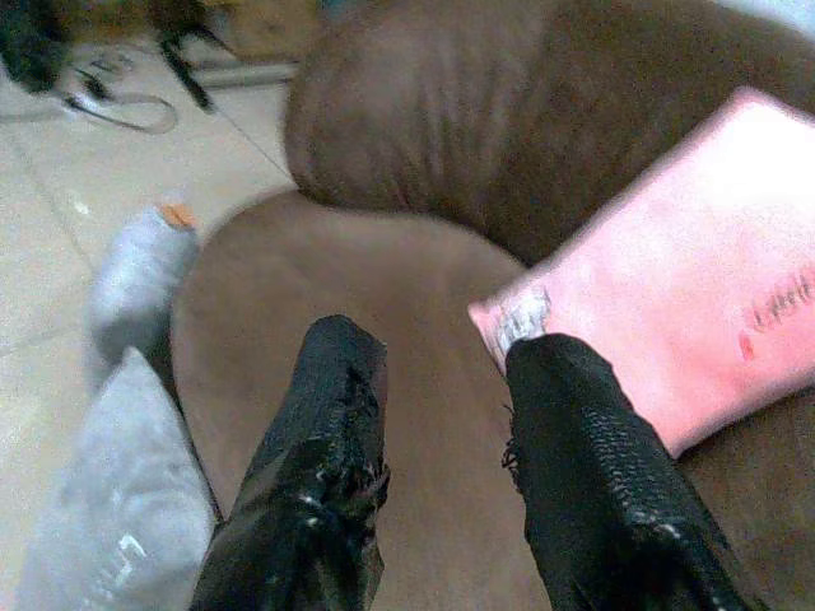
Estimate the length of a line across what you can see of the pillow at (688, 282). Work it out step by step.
Physical size ≈ 25.0 cm
Edges: (619, 196), (780, 396)
Size in the image = sqrt((780 - 619)^2 + (396 - 196)^2) = 257 px
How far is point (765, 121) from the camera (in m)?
0.50
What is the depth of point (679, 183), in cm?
50.7
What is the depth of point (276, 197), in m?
0.81
